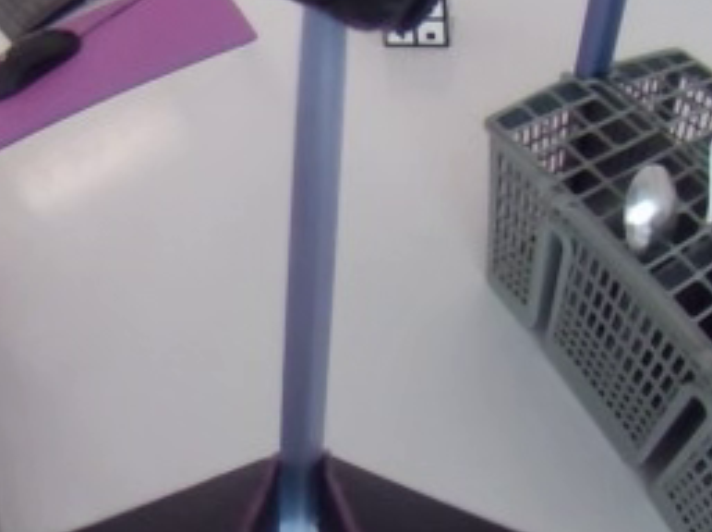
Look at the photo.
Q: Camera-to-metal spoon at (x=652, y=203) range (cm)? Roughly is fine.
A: Roughly 21 cm
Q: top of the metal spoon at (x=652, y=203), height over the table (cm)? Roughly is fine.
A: Roughly 15 cm
